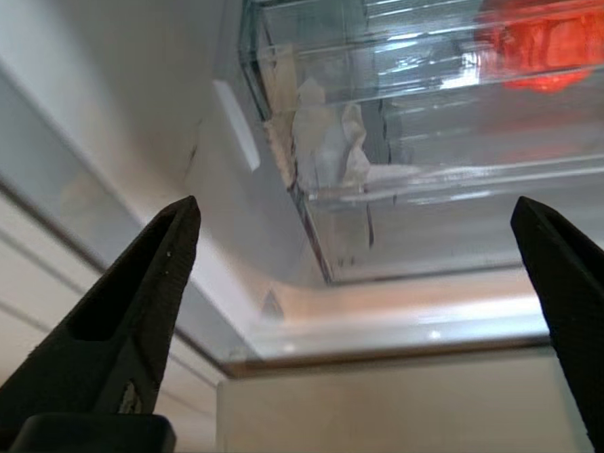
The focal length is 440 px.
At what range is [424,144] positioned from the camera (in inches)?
9.07

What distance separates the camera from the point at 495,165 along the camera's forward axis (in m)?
0.23

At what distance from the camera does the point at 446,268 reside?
244 mm

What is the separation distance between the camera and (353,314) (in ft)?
0.86

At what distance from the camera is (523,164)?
9.16 inches

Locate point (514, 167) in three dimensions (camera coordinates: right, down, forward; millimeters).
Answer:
(115, -32, 233)

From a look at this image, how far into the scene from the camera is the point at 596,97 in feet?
0.72

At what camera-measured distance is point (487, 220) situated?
24.3 cm

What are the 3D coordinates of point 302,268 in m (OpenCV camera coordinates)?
(0.000, 0.024, 0.255)

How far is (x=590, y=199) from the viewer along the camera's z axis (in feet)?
0.79

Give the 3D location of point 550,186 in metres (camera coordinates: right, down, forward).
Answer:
(0.138, -0.022, 0.238)

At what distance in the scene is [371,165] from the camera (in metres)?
0.23
